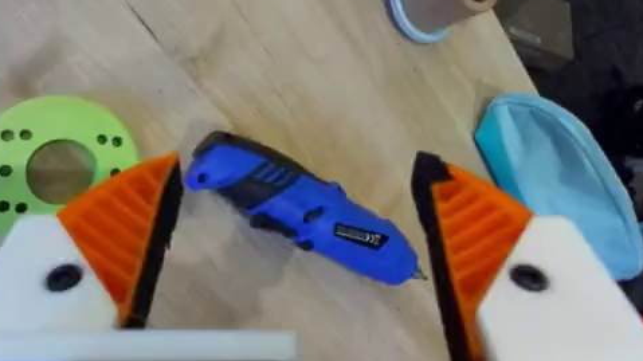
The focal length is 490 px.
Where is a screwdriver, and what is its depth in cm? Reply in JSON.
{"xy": [302, 210], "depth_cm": 33.7}
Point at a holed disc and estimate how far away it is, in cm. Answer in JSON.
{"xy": [55, 159], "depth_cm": 28.8}
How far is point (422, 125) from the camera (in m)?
0.456
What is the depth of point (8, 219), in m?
0.263
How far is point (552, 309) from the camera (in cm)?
10.7
